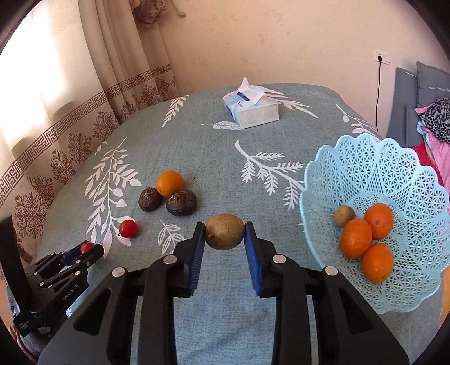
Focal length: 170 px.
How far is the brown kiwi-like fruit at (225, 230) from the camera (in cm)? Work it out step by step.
Physical size ≈ 2.5 cm
Endpoints: (225, 213), (225, 250)
Size in the image = 250 − 213 = 37 px
Depth = focal length × physical size ÷ size in the image = 170 × 2.5 ÷ 37 = 11.5 cm
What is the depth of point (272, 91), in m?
0.444
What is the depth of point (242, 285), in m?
0.146
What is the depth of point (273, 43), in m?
0.764
